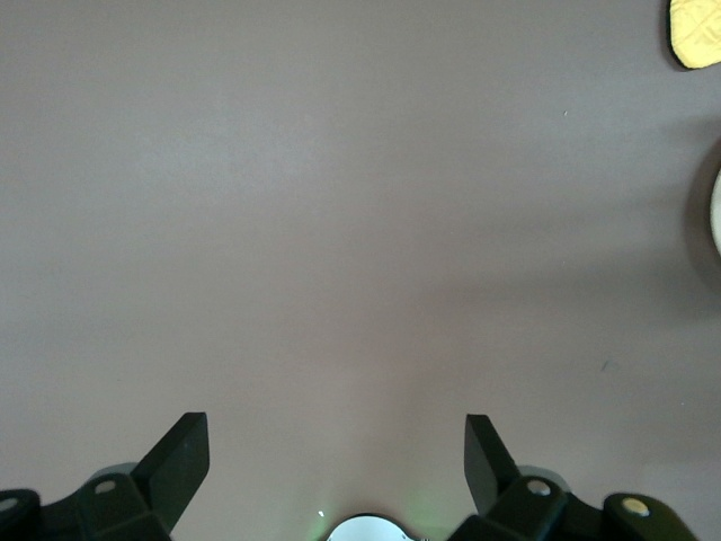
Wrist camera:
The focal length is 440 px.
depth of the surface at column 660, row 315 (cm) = 64
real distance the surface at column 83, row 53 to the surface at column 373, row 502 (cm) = 81
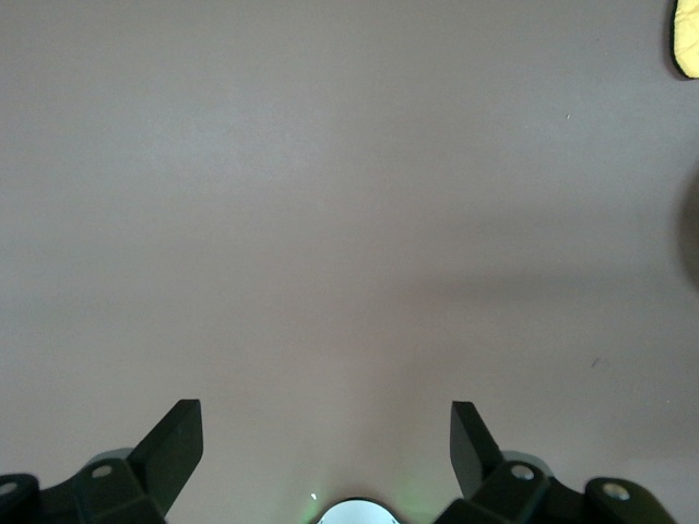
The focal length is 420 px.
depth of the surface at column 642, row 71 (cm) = 57
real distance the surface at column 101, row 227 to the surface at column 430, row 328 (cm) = 53
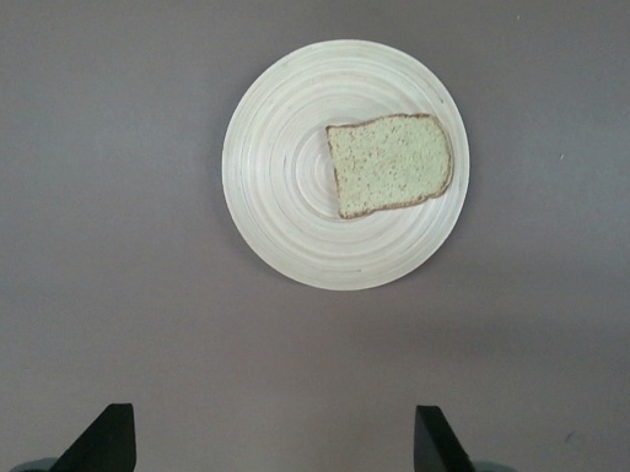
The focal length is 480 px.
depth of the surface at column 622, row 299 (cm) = 63
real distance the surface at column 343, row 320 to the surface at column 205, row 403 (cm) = 23
